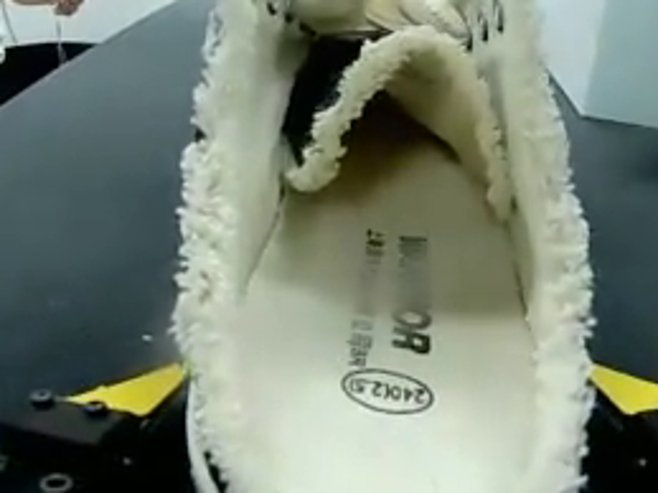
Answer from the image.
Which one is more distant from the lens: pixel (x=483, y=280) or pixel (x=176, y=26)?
pixel (x=176, y=26)

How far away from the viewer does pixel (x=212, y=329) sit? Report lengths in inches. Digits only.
3

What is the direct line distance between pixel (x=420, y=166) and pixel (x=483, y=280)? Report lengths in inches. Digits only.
2

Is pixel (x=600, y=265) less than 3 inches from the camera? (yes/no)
no

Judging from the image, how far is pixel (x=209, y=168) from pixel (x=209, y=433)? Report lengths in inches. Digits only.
2

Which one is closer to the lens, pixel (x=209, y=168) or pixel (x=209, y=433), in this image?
pixel (x=209, y=433)

